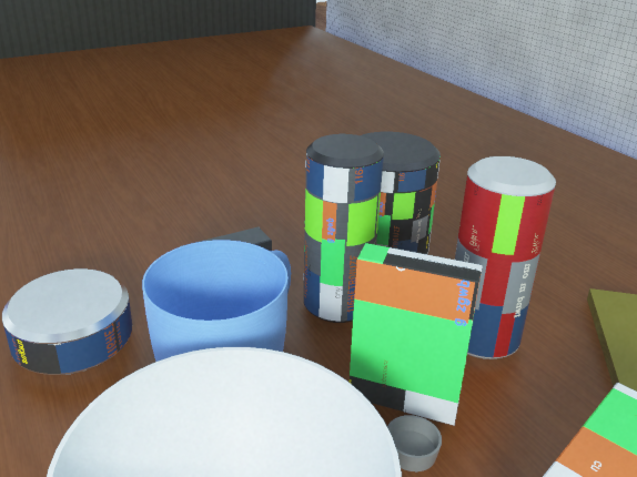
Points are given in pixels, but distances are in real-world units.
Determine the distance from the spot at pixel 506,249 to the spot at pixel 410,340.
0.087 metres

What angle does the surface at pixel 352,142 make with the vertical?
90 degrees

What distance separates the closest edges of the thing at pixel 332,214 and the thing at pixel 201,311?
0.015 metres

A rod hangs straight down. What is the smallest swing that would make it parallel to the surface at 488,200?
0 degrees

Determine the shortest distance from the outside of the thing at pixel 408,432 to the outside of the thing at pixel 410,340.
0.013 metres

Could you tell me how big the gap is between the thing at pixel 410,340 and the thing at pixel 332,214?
0.056 metres

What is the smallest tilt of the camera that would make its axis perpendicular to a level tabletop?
60 degrees

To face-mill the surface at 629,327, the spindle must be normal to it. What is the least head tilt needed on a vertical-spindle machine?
0 degrees

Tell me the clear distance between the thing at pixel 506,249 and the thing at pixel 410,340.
0.048 metres

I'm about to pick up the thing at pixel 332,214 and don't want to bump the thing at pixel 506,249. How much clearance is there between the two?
0.056 metres

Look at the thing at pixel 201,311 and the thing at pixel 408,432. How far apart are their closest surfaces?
0.079 metres

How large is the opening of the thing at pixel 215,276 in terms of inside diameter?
0.088 metres

